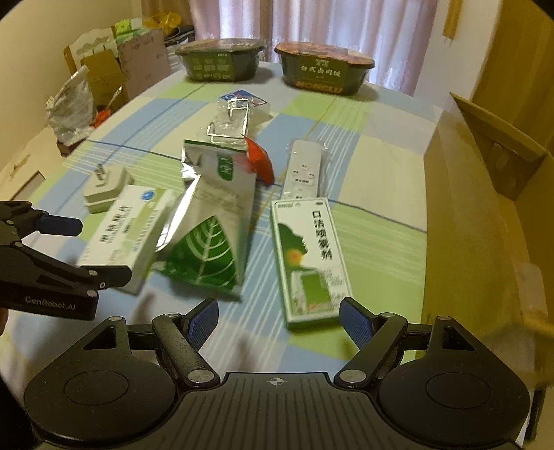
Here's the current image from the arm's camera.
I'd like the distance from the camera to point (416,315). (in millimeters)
217
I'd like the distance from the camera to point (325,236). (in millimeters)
223
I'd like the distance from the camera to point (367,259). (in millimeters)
255
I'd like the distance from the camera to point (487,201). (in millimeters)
142
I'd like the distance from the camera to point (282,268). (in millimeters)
207
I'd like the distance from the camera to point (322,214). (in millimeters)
235
